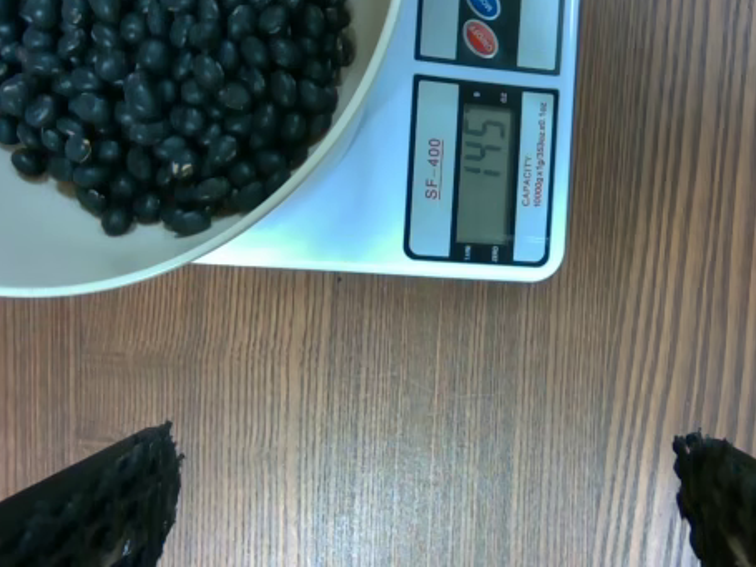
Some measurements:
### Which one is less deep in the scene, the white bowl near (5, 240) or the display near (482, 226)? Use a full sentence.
From the camera's viewpoint, the closer of the white bowl near (5, 240) and the display near (482, 226) is the white bowl.

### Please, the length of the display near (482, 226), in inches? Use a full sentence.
Measured along its longest side, the display near (482, 226) is about 2 inches.

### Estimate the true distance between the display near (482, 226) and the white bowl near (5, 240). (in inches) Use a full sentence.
The direct distance between the display near (482, 226) and the white bowl near (5, 240) works out to 6 inches.

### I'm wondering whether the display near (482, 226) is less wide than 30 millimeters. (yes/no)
Yes

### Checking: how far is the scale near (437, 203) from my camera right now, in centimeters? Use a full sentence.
The scale near (437, 203) appears at a camera distance of 20 centimeters.

